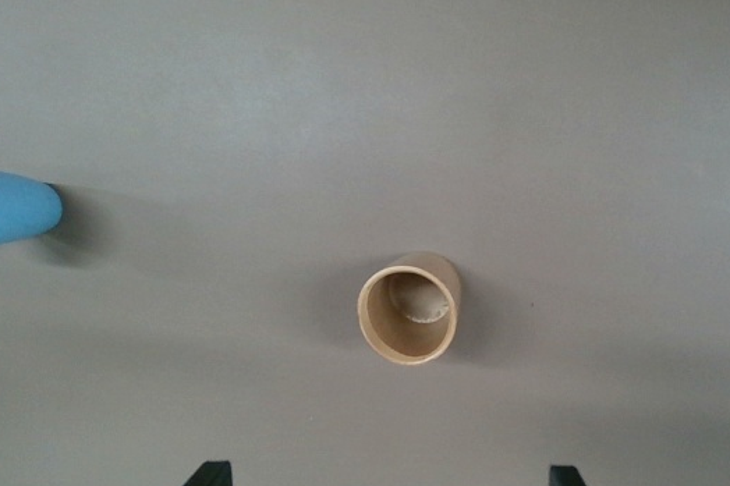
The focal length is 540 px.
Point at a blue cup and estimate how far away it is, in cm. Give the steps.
Position in the image: (20, 208)
Edge pixels: (22, 177), (22, 238)
Size in the image = 238 - 177 = 61 px
Real size: about 6.3 cm
Depth = focal length * real size / size in the image = 540 * 6.3 / 61 = 55.8 cm
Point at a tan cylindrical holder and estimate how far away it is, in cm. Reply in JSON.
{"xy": [407, 307], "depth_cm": 54.6}
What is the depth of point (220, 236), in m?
0.569
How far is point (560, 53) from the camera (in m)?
0.510
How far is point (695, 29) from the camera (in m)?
0.496
